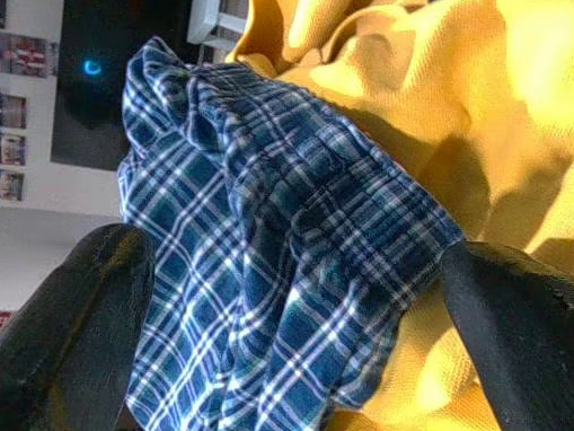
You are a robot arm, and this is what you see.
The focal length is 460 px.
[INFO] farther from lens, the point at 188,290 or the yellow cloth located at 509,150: The point at 188,290
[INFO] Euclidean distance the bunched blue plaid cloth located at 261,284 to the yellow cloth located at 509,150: 7.8 centimetres
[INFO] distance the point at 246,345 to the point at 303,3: 16.8 centimetres
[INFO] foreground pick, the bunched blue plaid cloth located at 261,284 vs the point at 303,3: The bunched blue plaid cloth located at 261,284
